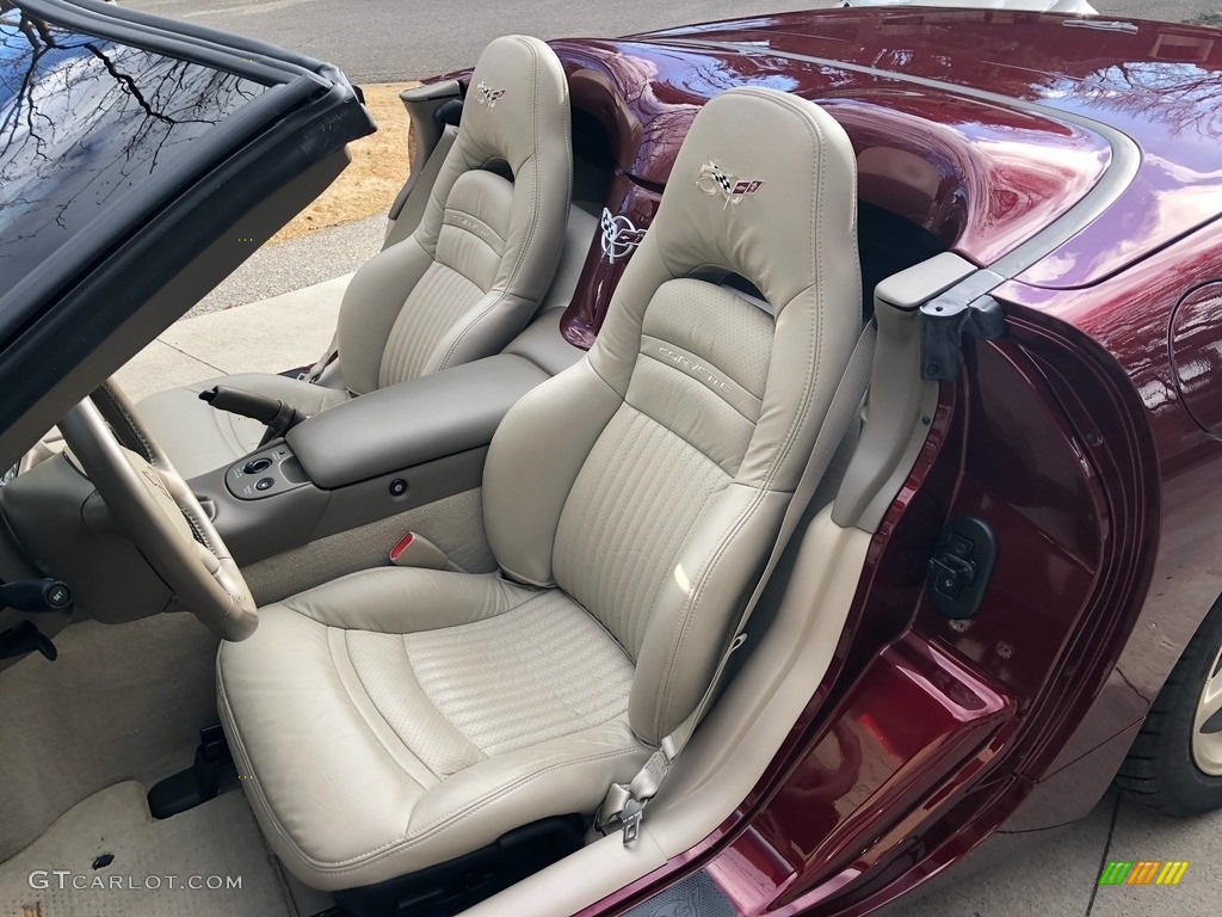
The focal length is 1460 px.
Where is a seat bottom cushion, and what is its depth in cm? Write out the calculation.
Pixel: (419, 718)
Edge pixels: (233, 744), (628, 689)
Apparent span = √((628 − 233)² + (744 − 689)²) = 399 px
True span ≈ 43.9 cm
Distance = focal length × true span / apparent span = 1460 × 43.9 / 399 = 160.6 cm
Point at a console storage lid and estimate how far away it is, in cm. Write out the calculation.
Pixel: (411, 422)
Edge pixels: (301, 461), (545, 373)
Apparent span = √((545 − 301)² + (461 − 373)²) = 259 px
True span ≈ 33.1 cm
Distance = focal length × true span / apparent span = 1460 × 33.1 / 259 = 186.6 cm
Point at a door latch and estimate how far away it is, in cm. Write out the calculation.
Pixel: (962, 566)
Edge pixels: (949, 616), (974, 516)
Apparent span = √((974 − 949)² + (616 − 516)²) = 103 px
True span ≈ 9.9 cm
Distance = focal length × true span / apparent span = 1460 × 9.9 / 103 = 140.3 cm
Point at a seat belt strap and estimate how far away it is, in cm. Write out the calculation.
Pixel: (803, 494)
Edge pixels: (623, 838), (876, 328)
Apparent span = √((876 − 623)² + (838 − 328)²) = 569 px
True span ≈ 57.1 cm
Distance = focal length × true span / apparent span = 1460 × 57.1 / 569 = 146.5 cm
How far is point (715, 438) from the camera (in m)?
1.582
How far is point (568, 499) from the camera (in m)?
1.783
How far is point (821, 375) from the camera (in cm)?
144.7
